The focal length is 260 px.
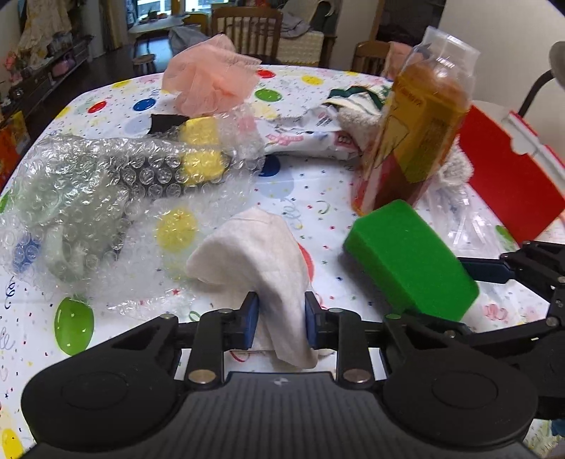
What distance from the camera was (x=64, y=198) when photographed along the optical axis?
0.386ft

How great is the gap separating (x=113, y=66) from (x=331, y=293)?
12.497ft

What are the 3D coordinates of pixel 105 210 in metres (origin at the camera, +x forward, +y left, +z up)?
(0.143, 0.113, 0.016)

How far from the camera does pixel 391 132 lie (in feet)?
0.603

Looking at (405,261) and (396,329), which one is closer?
(396,329)

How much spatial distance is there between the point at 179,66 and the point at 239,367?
13.58 inches

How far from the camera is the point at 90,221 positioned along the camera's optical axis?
0.136m

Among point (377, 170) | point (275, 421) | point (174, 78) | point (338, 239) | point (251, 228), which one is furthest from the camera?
point (174, 78)

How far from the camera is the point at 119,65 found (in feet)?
7.765

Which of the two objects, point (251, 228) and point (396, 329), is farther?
point (251, 228)

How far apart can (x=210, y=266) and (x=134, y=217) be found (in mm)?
119

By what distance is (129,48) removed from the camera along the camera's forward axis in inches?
110.90

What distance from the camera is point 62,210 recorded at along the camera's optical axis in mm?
119

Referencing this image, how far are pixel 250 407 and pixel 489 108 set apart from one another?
21.35 inches

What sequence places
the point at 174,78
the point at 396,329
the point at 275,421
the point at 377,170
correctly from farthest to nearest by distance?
1. the point at 174,78
2. the point at 377,170
3. the point at 396,329
4. the point at 275,421

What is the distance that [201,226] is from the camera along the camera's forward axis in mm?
223

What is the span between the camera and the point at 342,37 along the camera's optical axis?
1.591 meters

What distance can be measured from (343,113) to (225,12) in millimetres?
1592

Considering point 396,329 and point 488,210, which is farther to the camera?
point 488,210

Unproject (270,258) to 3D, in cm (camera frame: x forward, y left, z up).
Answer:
(13.0, 0.5, -1.2)

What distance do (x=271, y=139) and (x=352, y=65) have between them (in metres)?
0.872

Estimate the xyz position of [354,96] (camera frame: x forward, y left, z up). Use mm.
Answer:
(346, -112, 208)

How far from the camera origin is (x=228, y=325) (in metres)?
0.099
